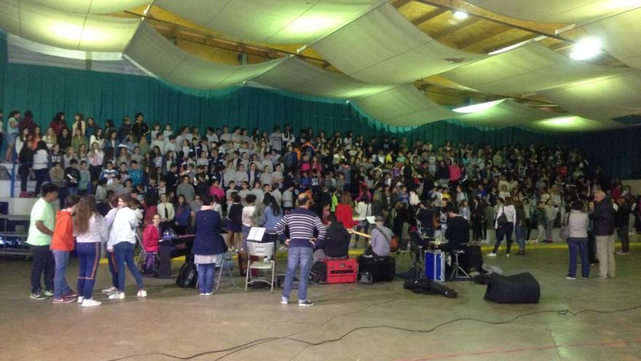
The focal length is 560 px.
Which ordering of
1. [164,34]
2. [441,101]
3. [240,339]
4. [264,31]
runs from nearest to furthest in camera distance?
[240,339] < [264,31] < [164,34] < [441,101]

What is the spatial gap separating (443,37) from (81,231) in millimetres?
11862

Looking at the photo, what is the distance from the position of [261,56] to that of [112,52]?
4.71 m

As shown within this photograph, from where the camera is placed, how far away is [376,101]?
20.2 m

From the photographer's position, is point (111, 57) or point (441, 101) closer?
point (111, 57)

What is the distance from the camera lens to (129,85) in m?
18.1

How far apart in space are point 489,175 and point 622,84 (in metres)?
6.63

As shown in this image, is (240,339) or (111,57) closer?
(240,339)

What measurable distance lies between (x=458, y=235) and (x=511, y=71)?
282 inches

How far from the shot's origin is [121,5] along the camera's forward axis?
11.0 m

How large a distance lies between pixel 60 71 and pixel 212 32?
505 centimetres

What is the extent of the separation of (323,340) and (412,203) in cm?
1128

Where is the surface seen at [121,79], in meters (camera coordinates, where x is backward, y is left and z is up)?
(-18.02, 6.36, 3.21)

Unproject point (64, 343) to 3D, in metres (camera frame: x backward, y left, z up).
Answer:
(-5.45, 2.48, -1.58)

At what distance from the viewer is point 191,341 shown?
560 cm

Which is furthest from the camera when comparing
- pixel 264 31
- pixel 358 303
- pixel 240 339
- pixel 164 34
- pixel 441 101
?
pixel 441 101

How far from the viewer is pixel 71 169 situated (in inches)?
524

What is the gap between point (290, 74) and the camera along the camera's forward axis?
17844 millimetres

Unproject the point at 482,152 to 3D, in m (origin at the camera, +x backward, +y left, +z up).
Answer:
(-23.41, -6.73, 1.15)

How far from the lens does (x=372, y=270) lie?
9.82 m

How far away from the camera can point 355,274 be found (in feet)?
32.4

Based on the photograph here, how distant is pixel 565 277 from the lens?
10602 mm

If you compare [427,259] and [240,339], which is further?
[427,259]
